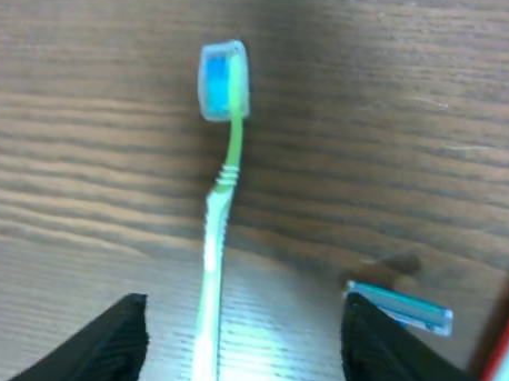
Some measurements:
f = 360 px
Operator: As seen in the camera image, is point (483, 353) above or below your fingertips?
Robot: below
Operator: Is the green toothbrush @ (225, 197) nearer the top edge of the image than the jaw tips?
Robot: yes
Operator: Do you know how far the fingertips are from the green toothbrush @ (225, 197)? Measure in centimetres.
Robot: 10 centimetres
